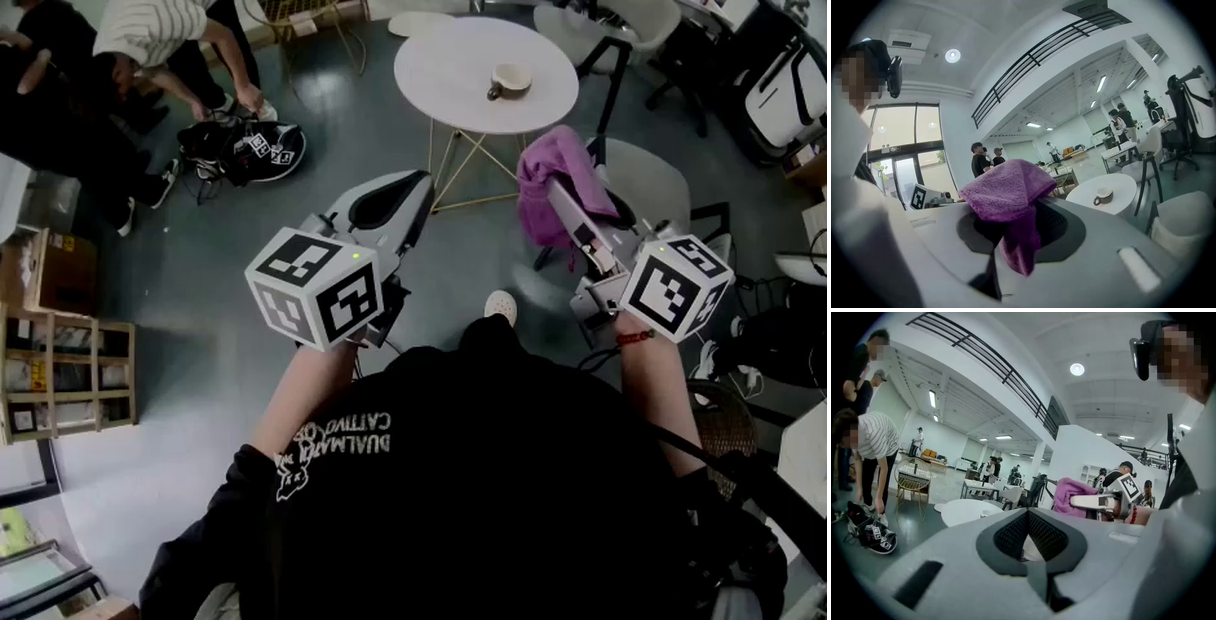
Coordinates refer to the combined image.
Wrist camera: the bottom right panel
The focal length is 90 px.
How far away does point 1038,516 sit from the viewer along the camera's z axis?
0.09 m

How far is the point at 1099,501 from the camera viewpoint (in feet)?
0.47

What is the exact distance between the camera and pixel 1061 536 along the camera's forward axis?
0.193ft

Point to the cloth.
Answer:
(1071, 493)
